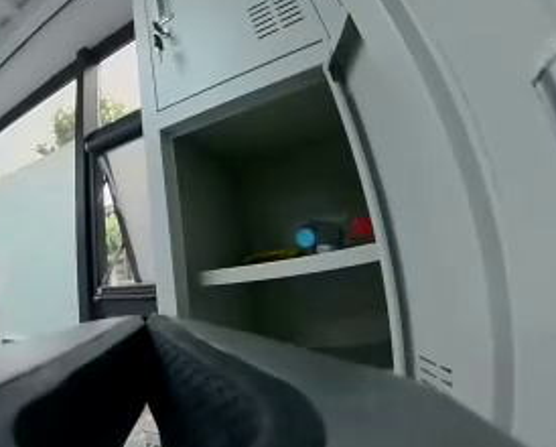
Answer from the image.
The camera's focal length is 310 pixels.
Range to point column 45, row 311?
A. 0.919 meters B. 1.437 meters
B.
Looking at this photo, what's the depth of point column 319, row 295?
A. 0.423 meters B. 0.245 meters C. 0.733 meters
C.
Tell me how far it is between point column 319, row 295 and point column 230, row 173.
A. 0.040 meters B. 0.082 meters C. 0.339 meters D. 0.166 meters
C.
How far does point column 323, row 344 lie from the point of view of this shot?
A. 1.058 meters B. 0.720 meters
B.
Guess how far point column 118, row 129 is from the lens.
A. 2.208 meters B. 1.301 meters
B.
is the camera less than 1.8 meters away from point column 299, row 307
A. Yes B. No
A.
